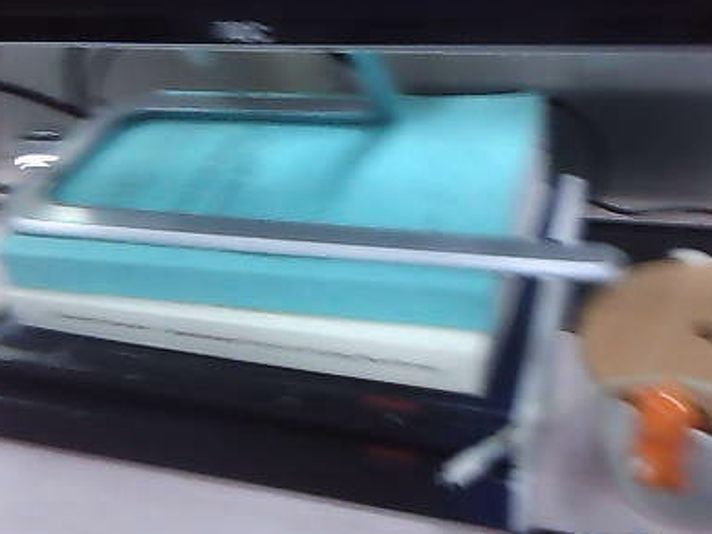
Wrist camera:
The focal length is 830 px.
Is pixel <53, 53> or pixel <626, 352> the nearer one?
Going with pixel <626, 352>.
Need depth of pixel <308, 481> from the camera.
It's about 0.398 m away.
Tell which is farther away: pixel <237, 22> or pixel <546, 198>.
Pixel <546, 198> is deeper.
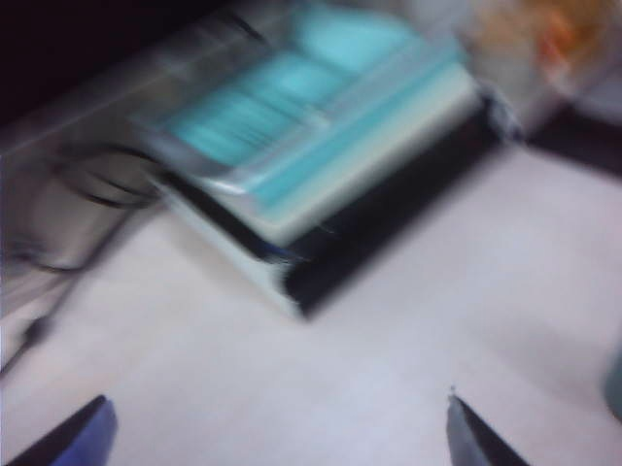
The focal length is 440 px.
Is pixel <56, 192> or pixel <171, 398> the nearer one?
Going with pixel <171, 398>.
Need depth of pixel <546, 345> from the camera.
It's about 0.290 m away.
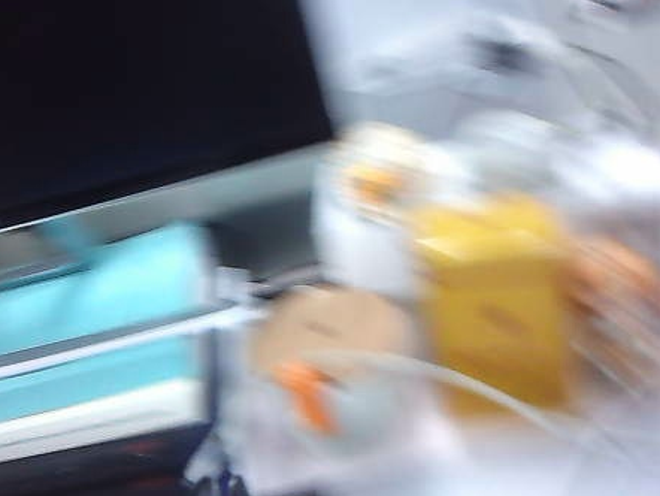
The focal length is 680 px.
Is pixel <108, 123> or pixel <387, 12> the nearer one?
Going with pixel <108, 123>.
Need depth of pixel <54, 474> from the camera.
It's about 0.442 m away.
